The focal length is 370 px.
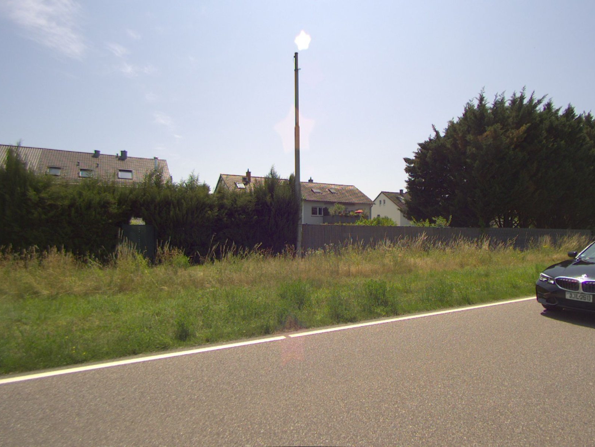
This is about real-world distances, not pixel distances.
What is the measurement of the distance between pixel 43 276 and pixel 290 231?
1147 cm

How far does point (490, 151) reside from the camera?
2332cm

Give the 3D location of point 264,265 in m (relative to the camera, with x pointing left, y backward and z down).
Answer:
(0.92, -10.28, 1.13)

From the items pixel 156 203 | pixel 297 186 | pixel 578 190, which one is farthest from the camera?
pixel 578 190

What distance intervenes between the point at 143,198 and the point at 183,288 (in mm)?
8513

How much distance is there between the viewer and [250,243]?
57.6ft

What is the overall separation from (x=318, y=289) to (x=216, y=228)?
386 inches

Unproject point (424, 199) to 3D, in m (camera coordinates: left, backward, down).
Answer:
(-10.24, -29.19, -1.89)

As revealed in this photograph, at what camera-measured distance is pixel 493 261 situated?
14.7 metres

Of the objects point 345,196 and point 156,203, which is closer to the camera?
point 156,203

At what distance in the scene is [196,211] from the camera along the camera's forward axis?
53.4 feet

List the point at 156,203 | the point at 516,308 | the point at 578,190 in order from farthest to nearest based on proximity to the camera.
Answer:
the point at 578,190, the point at 156,203, the point at 516,308

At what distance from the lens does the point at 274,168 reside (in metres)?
18.9

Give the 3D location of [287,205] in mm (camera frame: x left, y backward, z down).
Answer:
(499, -18136, -871)

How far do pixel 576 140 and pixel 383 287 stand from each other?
2712 centimetres

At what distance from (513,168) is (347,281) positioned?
1977cm

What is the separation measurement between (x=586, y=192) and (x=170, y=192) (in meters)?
28.5

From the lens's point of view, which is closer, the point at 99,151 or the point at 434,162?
the point at 434,162

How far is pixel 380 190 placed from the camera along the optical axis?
64323mm

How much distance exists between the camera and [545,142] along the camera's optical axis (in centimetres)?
2385

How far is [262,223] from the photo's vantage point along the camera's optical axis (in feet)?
58.0

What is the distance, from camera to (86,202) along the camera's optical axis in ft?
47.0

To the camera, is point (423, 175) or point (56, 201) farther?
point (423, 175)
